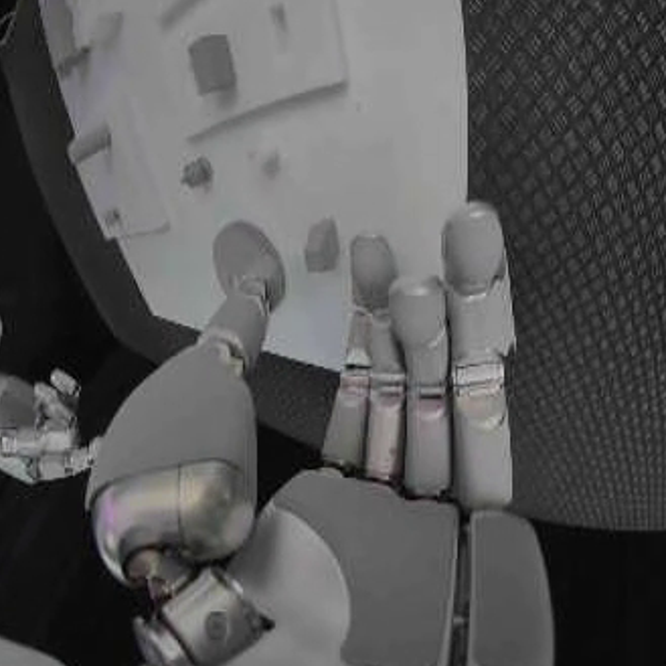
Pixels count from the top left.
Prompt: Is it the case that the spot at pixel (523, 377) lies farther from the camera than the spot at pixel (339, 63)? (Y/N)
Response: Y

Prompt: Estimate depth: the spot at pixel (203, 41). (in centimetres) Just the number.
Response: 8.8

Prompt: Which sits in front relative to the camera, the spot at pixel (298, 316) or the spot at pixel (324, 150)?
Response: spot at pixel (324, 150)

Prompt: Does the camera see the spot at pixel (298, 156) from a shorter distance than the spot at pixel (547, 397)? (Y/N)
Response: Y

